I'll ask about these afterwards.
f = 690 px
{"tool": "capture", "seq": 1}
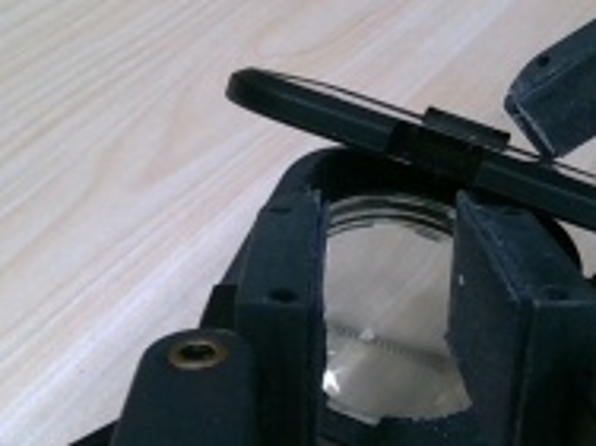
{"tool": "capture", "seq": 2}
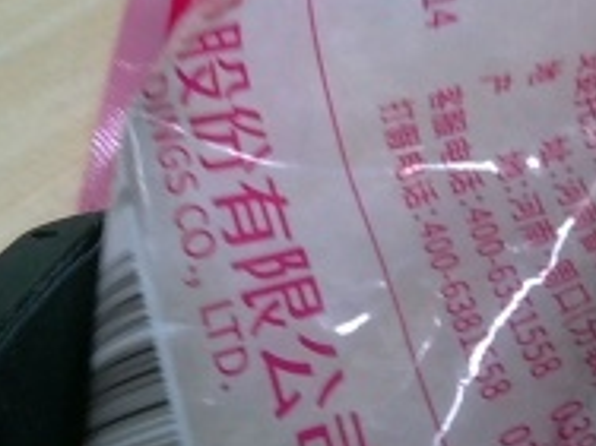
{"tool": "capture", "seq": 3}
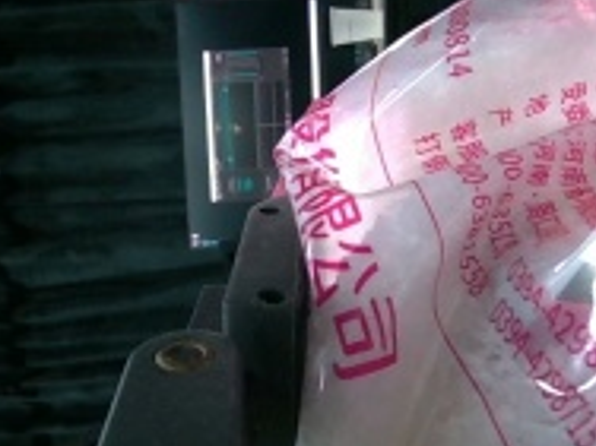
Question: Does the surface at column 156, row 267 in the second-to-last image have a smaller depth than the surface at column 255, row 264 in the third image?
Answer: yes

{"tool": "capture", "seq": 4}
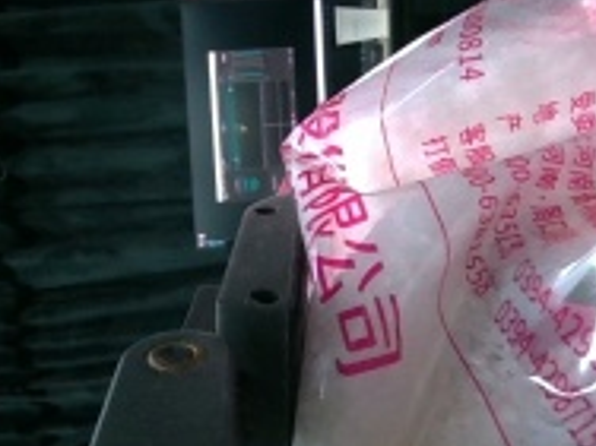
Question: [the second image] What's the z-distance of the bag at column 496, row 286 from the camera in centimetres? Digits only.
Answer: 6.9

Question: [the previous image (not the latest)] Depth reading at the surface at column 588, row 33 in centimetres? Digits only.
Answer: 9.5

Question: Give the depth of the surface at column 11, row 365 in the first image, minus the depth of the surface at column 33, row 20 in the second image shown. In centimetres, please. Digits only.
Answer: 7.7

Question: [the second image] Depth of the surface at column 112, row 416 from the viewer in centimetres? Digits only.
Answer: 6.2

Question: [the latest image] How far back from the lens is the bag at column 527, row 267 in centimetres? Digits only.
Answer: 8.1

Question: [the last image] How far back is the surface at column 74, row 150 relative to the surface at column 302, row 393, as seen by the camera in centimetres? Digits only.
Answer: 170.0

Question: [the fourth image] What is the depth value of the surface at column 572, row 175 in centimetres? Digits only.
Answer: 8.7

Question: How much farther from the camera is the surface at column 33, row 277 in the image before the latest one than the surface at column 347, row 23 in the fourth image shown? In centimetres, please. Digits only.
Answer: 50.5

